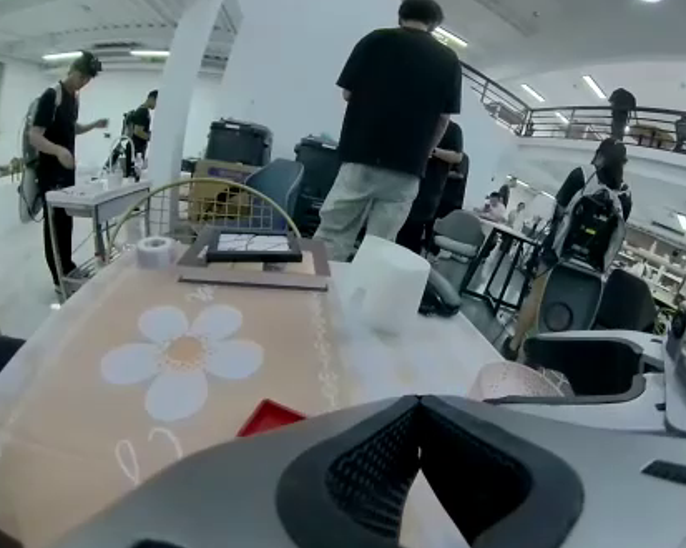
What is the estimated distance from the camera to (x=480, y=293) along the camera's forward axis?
215.2cm

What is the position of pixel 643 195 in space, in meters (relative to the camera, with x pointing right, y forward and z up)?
(4.706, 2.093, 1.370)

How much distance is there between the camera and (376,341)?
12.79 inches

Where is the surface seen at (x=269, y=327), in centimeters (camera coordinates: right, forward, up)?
(-9.3, 32.0, -6.7)

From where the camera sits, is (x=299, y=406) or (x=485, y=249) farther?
(x=485, y=249)

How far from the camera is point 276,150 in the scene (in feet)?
8.453

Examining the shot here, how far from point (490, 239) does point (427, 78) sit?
151.5 centimetres

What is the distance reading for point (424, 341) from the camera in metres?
0.335

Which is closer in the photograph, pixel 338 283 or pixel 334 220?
pixel 338 283

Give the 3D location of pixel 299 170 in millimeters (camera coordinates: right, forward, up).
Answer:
(-243, 1311, 543)

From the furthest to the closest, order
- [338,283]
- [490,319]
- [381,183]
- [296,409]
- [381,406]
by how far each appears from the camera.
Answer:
[490,319], [381,183], [338,283], [296,409], [381,406]

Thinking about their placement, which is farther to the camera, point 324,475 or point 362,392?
point 362,392

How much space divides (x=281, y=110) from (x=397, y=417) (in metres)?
3.026

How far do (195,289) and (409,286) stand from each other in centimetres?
30.9

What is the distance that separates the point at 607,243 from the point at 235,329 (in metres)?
1.308

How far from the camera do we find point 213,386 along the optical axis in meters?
0.228

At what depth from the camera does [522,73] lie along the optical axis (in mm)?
3612

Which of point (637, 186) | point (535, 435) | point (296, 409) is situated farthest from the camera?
point (637, 186)

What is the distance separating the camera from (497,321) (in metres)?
1.772

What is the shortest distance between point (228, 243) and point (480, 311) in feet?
6.651

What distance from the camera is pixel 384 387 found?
25.3 cm

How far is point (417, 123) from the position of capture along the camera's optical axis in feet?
3.198

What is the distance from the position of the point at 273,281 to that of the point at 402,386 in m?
0.251
